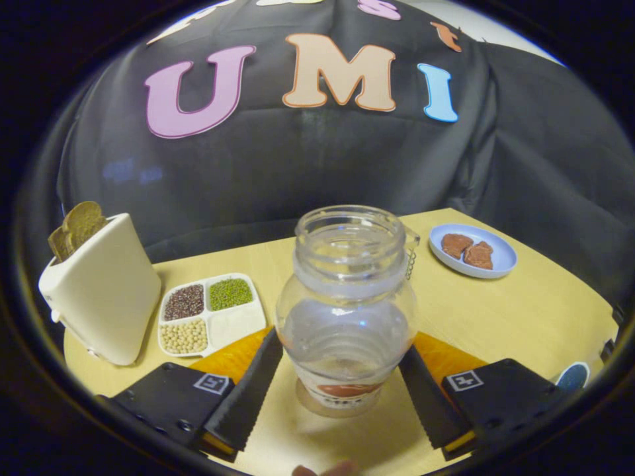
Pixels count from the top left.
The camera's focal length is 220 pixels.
Prompt: Which is the closer of the two, pixel (470, 190) or pixel (389, 155)?
Response: That would be pixel (389, 155).

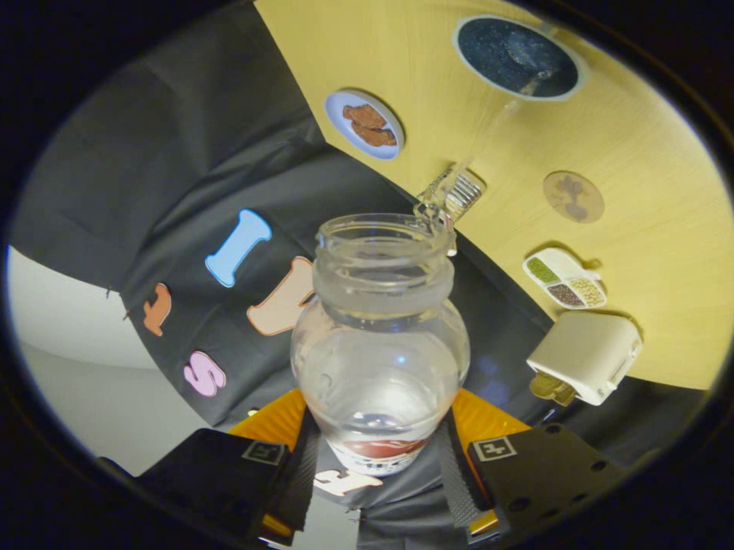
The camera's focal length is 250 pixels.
Prompt: Which is the closer of the two, pixel (475, 381) or pixel (212, 384)?
Response: That would be pixel (475, 381).

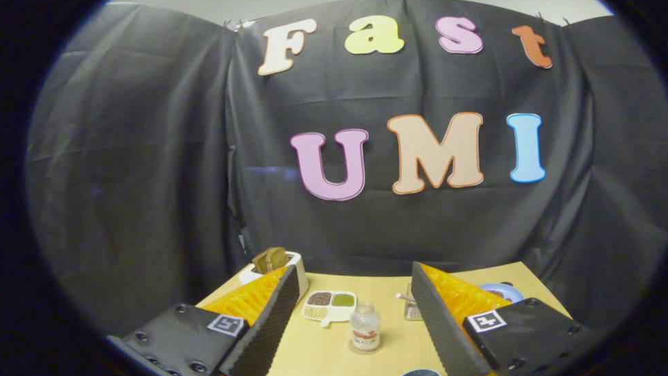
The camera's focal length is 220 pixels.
Prompt: Which is the closer of the two, pixel (253, 219) or pixel (447, 209)?
Response: That would be pixel (447, 209).

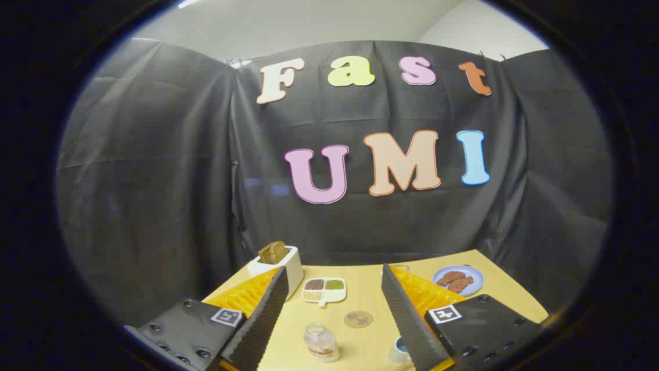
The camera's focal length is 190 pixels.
Prompt: Which is the closer of the two, pixel (316, 268) or pixel (273, 225)?
Response: That would be pixel (316, 268).

